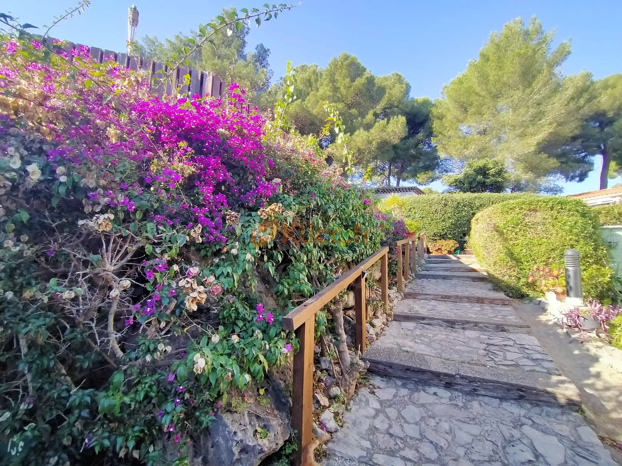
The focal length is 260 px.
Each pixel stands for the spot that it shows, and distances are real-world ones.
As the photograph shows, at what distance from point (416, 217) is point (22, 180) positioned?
33.2ft

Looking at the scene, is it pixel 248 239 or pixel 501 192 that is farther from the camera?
pixel 501 192

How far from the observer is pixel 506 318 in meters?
3.17

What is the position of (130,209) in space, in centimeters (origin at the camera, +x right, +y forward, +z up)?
(-95, 139, 13)

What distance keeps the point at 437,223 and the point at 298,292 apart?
8.81m

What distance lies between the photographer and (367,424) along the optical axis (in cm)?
183

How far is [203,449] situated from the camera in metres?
1.19

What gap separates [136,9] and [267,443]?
4097 millimetres

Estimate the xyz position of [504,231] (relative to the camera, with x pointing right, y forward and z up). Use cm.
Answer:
(307, 417, 3)

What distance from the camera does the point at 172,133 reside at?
1.81 meters

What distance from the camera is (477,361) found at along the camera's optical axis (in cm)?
239

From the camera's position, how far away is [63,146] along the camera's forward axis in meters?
1.29

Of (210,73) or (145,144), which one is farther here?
(210,73)

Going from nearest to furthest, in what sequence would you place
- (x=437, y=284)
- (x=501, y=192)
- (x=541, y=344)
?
(x=541, y=344), (x=437, y=284), (x=501, y=192)

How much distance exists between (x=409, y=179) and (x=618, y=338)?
1475cm

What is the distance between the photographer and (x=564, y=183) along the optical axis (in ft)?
45.7

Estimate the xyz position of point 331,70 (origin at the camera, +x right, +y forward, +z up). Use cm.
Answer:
(95, 1219, 756)

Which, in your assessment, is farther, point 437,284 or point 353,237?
point 437,284

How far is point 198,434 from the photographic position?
3.96 feet

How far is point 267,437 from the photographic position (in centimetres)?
133

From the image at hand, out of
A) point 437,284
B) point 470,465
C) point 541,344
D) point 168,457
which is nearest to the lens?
point 168,457

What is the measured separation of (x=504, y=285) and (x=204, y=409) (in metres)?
4.56

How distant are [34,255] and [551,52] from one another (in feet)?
59.8
